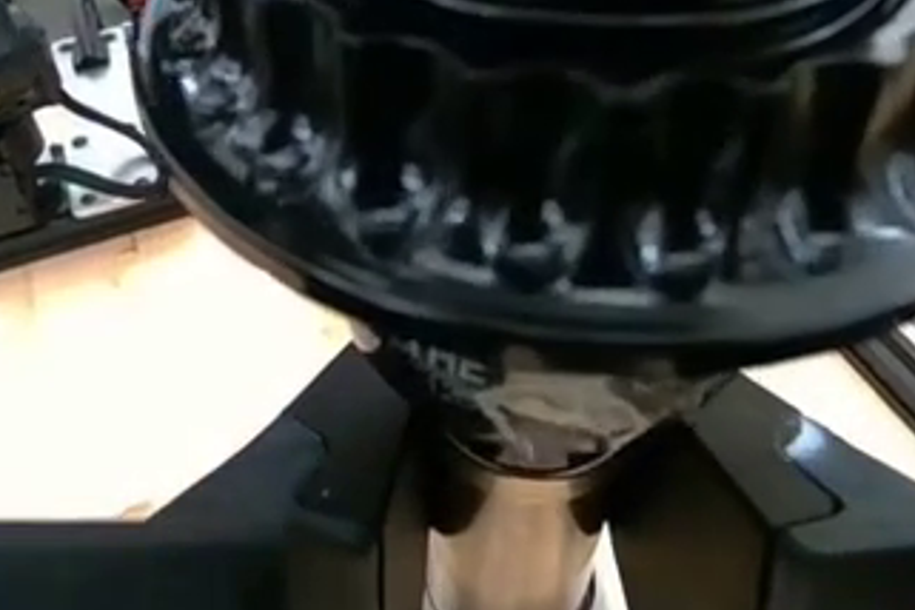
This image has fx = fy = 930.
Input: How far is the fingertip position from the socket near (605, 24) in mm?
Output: Approx. 59 millimetres.
